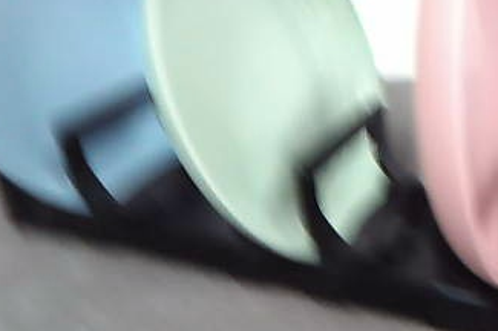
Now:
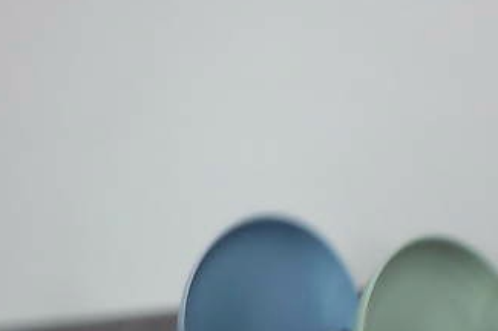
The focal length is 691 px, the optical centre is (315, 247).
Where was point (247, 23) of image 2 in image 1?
out of view
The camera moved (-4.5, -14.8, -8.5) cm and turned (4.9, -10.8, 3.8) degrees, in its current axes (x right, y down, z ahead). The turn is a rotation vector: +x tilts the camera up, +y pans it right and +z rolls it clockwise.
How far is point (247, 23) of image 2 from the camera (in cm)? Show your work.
Match in image 1: out of view, so can't triangulate
Depth ≈ 74.0 cm
